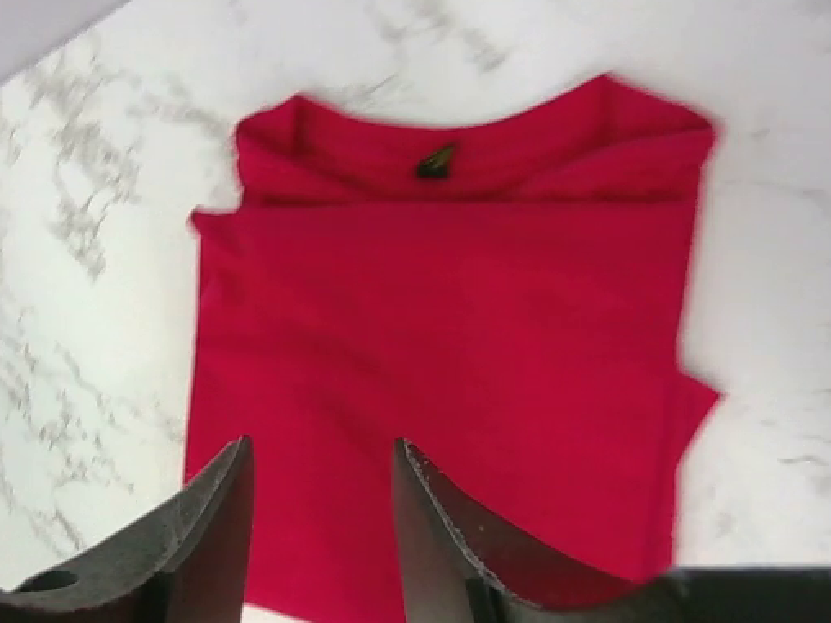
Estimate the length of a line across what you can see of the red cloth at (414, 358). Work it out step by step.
Actual size ≈ 21.4 cm
Endpoints: (197, 361), (676, 355)
Size in pixels = sqrt((676 - 197)^2 + (361 - 355)^2) = 479 px
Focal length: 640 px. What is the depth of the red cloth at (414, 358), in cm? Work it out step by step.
Depth = focal length * actual size / size in pixels = 640 * 21.4 / 479 = 28.6 cm
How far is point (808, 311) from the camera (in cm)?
25.7
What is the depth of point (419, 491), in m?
0.11
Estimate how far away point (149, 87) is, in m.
0.35
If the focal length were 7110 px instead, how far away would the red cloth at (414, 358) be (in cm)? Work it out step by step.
Depth = focal length * actual size / size in pixels = 7110 * 21.4 / 479 = 317.6 cm
